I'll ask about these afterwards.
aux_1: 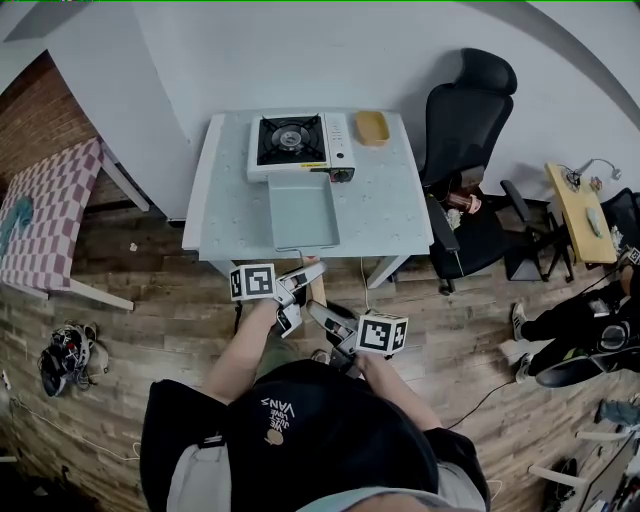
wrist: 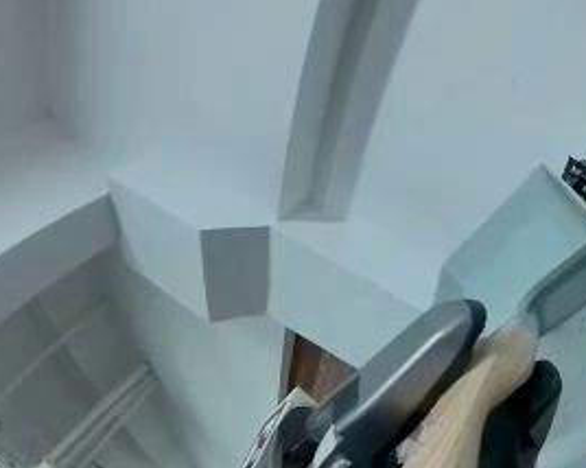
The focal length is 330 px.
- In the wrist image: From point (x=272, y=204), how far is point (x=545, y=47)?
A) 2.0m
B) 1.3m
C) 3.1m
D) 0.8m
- D)
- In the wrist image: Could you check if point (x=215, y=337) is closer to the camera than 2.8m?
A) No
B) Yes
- B)
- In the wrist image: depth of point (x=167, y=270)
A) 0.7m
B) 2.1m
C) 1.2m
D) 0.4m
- C)
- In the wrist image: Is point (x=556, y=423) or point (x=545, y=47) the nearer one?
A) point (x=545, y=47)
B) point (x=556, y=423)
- B)
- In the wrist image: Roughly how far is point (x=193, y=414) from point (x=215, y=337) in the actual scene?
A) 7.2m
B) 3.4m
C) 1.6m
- C)
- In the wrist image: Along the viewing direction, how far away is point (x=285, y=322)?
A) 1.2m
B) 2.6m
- A)
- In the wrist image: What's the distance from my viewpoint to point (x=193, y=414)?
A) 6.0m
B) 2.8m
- B)
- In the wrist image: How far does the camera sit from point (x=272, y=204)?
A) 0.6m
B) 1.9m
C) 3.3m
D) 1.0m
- D)
